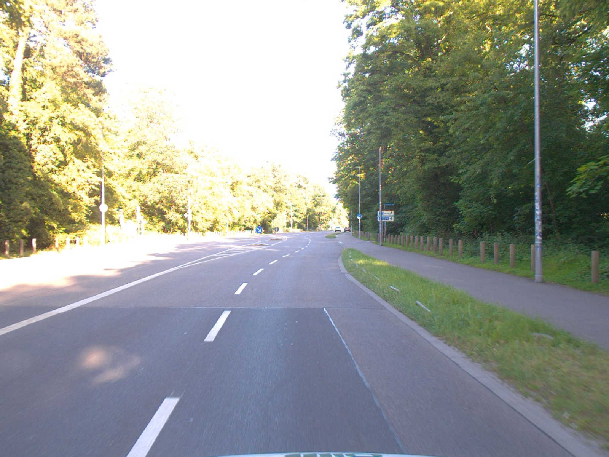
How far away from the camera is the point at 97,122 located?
1587 inches

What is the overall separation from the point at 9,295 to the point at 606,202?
21561 millimetres

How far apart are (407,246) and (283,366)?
33.9 m

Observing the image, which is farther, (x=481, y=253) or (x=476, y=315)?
(x=481, y=253)

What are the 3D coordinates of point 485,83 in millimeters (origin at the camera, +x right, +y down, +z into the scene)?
(6903, -5279, 23494)

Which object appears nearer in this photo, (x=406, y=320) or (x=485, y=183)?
(x=406, y=320)

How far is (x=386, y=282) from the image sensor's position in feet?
51.3

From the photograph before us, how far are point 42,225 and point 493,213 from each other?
29.4 meters

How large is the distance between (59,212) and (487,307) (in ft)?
122

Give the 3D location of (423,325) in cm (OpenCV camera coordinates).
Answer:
(193, 150, 1002)

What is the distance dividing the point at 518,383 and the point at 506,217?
22.6 metres

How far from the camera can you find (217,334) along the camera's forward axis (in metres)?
8.92

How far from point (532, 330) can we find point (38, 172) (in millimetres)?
39298

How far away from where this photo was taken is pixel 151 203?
73.9 meters

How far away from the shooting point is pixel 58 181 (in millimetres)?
42393

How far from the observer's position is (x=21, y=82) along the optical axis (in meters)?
37.9

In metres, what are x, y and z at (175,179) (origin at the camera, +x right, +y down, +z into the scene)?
(-14.19, -5.17, 67.54)

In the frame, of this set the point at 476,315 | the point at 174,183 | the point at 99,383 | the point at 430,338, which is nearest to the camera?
the point at 99,383

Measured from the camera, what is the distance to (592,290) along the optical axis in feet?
47.5

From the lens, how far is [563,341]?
7994mm

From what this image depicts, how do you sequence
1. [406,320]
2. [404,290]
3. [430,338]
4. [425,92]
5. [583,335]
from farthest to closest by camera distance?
[425,92] > [404,290] > [406,320] > [430,338] > [583,335]

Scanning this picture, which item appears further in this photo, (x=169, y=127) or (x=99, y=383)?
(x=169, y=127)

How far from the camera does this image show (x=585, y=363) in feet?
22.5
